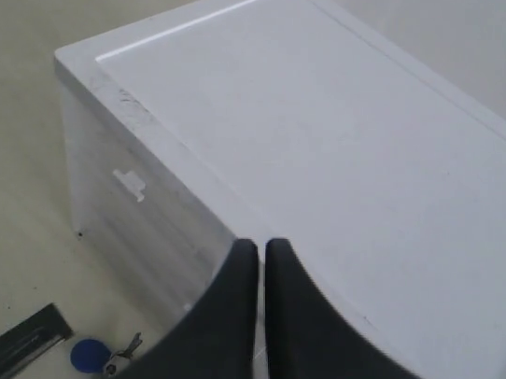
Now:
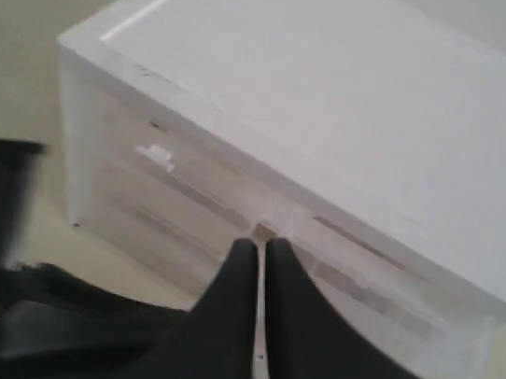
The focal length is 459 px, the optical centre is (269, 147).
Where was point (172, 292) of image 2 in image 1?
hidden
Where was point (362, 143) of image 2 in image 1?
[403, 180]
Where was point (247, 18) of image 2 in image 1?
[295, 51]
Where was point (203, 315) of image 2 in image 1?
on the gripper
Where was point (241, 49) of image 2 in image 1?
[288, 81]
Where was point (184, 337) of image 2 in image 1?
on the gripper
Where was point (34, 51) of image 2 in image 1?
hidden
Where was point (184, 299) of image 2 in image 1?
hidden
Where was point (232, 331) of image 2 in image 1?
on the gripper
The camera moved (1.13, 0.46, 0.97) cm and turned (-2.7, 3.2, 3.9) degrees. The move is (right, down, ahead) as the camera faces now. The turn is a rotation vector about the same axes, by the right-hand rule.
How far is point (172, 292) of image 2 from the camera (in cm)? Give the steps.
In image 1: hidden, so can't triangulate
Estimated depth ≈ 42.5 cm
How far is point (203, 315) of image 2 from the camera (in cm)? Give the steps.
In image 1: it moves with the camera, so can't triangulate
Estimated depth ≈ 8.0 cm
